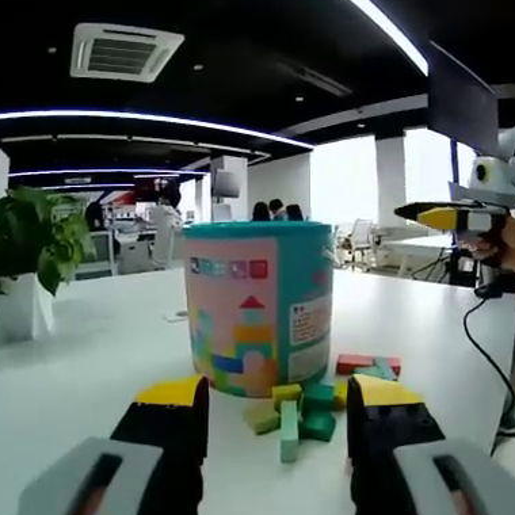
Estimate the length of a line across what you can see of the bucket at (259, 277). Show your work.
True span ≈ 17.2 cm
Edge pixels: (188, 310), (330, 307)
Apparent span = √((330 − 188)² + (310 − 307)²) = 142 px
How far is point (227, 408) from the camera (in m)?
0.291
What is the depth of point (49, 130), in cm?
366.8
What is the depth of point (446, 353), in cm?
38.2
